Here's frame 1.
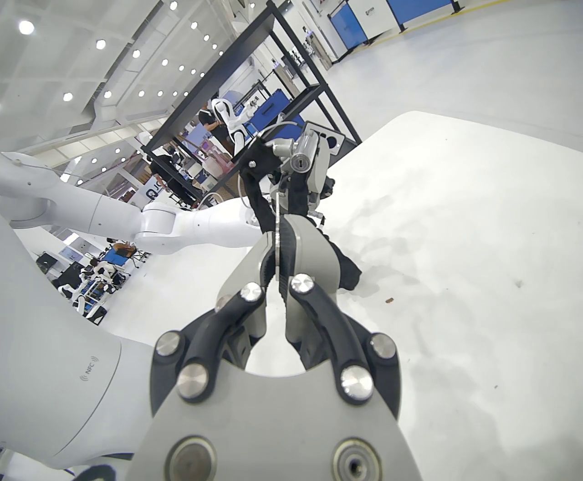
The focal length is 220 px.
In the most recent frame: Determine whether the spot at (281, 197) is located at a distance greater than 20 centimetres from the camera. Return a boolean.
True

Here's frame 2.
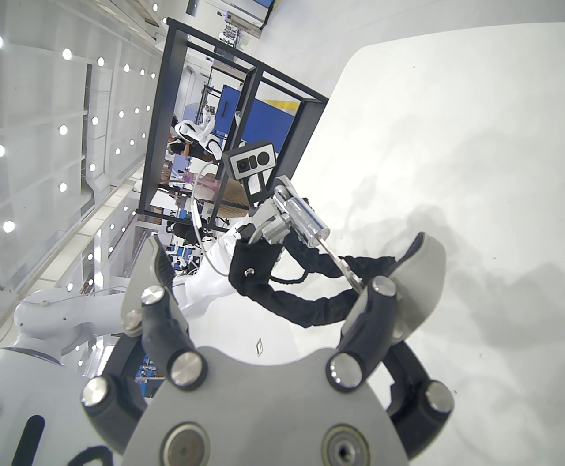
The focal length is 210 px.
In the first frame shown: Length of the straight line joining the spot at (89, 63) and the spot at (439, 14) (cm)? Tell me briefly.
Best guess: 549 centimetres.

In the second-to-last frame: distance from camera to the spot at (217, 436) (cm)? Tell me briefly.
It's roughly 5 centimetres from the lens.

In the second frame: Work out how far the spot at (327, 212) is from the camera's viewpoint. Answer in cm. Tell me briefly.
Roughly 45 centimetres.

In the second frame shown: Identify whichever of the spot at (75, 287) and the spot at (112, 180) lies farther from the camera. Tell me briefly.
The spot at (112, 180) lies farther out.

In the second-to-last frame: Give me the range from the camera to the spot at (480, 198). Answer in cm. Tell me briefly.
About 28 centimetres from the camera.

